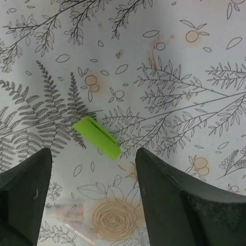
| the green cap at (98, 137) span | 4.1 cm |
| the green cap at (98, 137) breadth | 1.5 cm |
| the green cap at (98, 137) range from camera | 17.0 cm |
